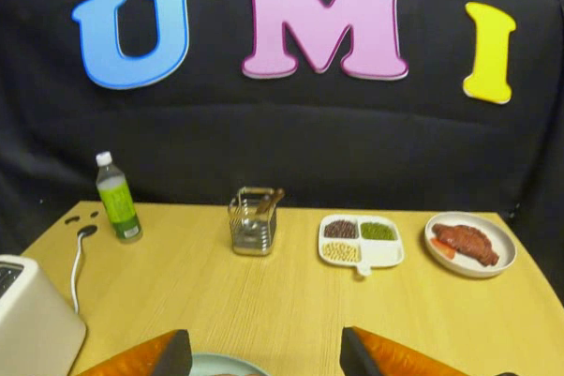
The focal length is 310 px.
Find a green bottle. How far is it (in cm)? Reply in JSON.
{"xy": [111, 179], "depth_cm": 57.2}
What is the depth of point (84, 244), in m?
0.637
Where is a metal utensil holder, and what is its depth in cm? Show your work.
Position in the image: (253, 226)
Edge pixels: (230, 221), (275, 221)
Apparent size = 275 - 230 = 45 px
True size ≈ 8.7 cm
Depth = focal length * true size / apparent size = 310 * 8.7 / 45 = 59.9 cm
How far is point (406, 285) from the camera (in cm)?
47.9
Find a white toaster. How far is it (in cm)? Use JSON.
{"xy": [20, 320], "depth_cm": 25.3}
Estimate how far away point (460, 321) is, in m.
0.389
